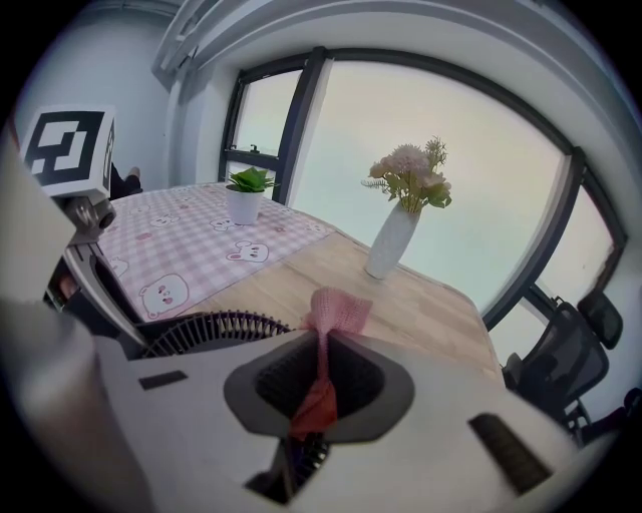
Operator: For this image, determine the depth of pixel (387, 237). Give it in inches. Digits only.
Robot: 12.5
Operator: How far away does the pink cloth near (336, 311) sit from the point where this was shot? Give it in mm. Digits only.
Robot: 115
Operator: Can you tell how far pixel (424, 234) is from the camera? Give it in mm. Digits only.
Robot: 773
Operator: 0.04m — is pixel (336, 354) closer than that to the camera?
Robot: No
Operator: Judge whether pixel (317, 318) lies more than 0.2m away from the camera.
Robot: No
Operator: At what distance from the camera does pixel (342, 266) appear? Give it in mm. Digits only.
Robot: 375
